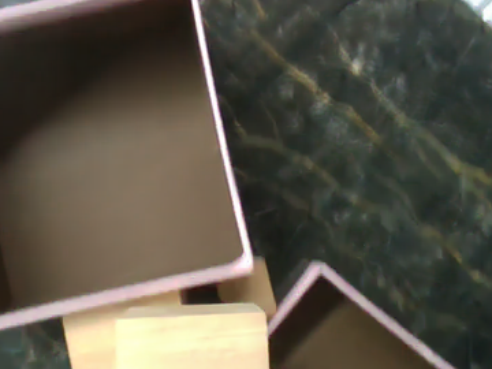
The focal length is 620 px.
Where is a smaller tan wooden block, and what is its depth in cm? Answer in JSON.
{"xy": [88, 325], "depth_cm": 30.8}
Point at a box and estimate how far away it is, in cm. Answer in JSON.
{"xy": [88, 211], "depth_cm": 36.3}
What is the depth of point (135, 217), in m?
0.36
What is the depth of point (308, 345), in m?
0.36
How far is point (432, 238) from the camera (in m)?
0.36
